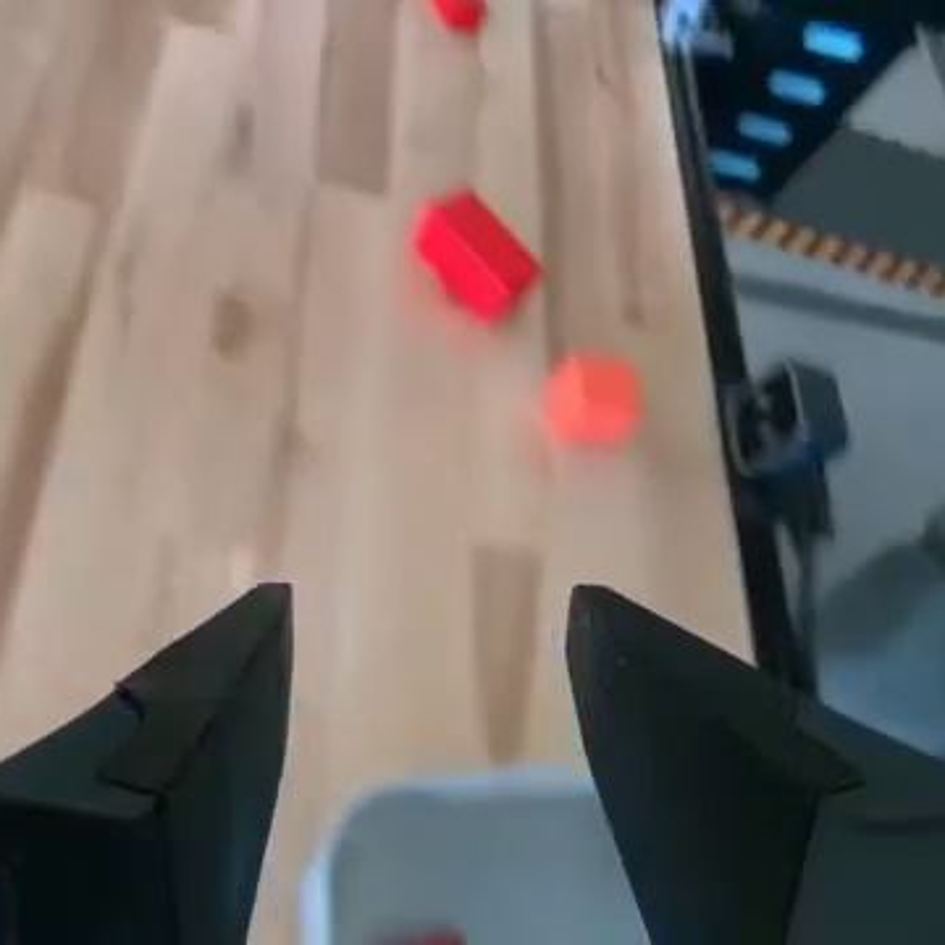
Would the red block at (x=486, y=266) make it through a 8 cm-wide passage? Yes
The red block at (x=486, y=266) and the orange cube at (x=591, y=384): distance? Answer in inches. 3.0
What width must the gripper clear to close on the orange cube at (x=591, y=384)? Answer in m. 0.043
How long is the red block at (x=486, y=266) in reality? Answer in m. 0.065
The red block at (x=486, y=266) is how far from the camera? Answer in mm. 411
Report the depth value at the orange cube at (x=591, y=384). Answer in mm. 392
